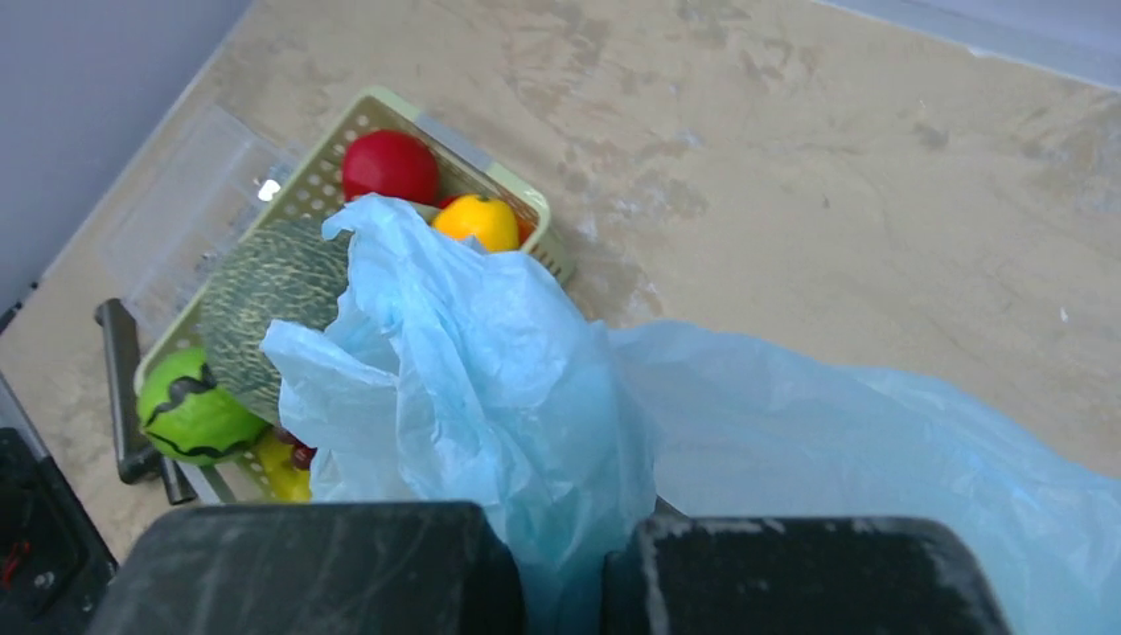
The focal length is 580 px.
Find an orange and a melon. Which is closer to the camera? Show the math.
Orange: pixel (476, 217), depth: about 34.5 cm
Melon: pixel (278, 281), depth: about 26.5 cm
Compare the depths: 26.5 < 34.5
Answer: melon
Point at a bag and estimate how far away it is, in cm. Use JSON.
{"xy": [460, 396], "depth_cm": 9.1}
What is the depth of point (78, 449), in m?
0.548
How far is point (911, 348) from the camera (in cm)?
34.5
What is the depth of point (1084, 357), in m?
0.315
